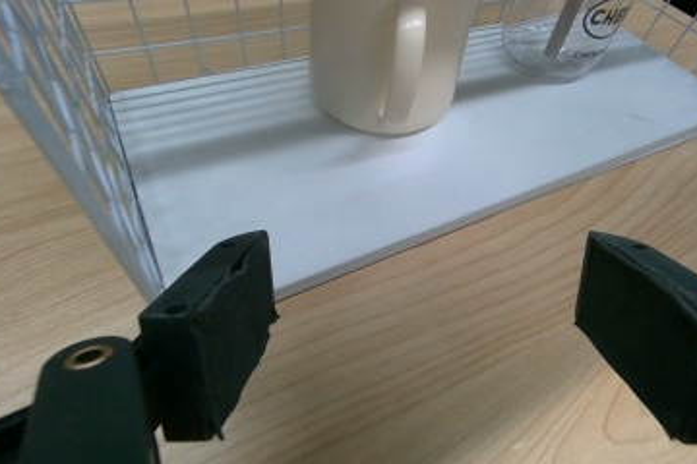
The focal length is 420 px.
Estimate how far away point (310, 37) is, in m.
0.208
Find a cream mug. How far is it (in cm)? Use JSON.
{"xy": [388, 28], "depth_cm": 17.7}
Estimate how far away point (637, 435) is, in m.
0.169
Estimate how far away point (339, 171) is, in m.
0.213
